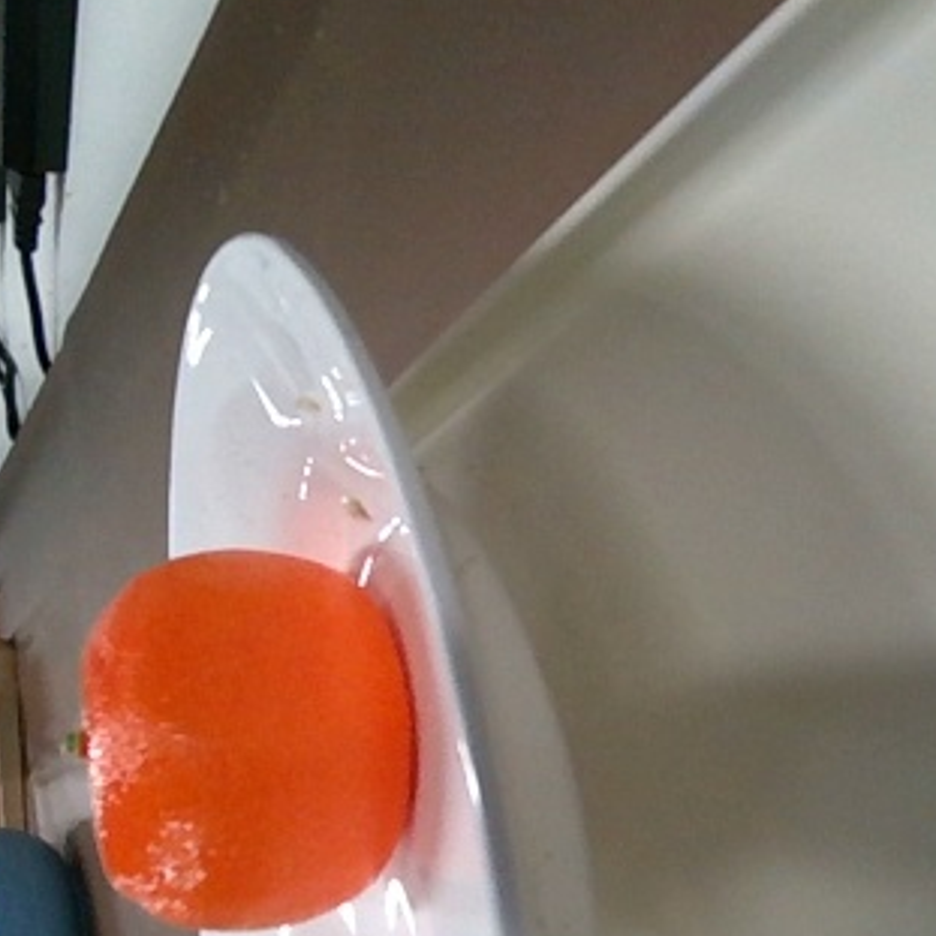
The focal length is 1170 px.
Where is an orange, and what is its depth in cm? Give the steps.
Location: (248, 693)
Edge pixels: (249, 552), (249, 928)
Span in the image = 928 - 552 = 376 px
Actual span ≈ 6.4 cm
Distance from the camera = focal length × actual span / span in the image = 1170 × 6.4 / 376 = 19.9 cm
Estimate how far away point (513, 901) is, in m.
0.12
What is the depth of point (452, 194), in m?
0.25
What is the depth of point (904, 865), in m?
0.17
